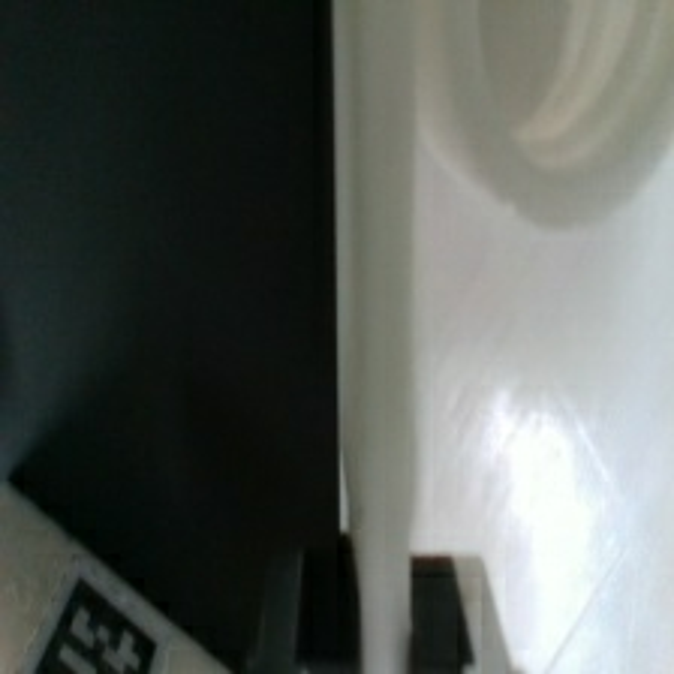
Prompt: Distance, the surface at x=19, y=362 to the surface at x=425, y=305? (in millimetres)
Response: Measured in 3D, the distance from the surface at x=19, y=362 to the surface at x=425, y=305 is 93 mm.

Prompt: Looking at this photo, what's the depth of the surface at x=552, y=534? (in millimetres)
Response: In camera coordinates, the surface at x=552, y=534 has a depth of 126 mm.

Prompt: Say how far the surface at x=540, y=103 is from the surface at x=552, y=534. (in millimetres)
Response: The surface at x=540, y=103 and the surface at x=552, y=534 sit about 63 mm from each other.

Prompt: Camera distance of the surface at x=540, y=103? (in millimetres)
Response: From where the picture was taken, the surface at x=540, y=103 is about 108 mm away.

Prompt: Depth estimate for the surface at x=425, y=305, please. (in millimetres)
Response: From the lens, the surface at x=425, y=305 is about 115 mm away.

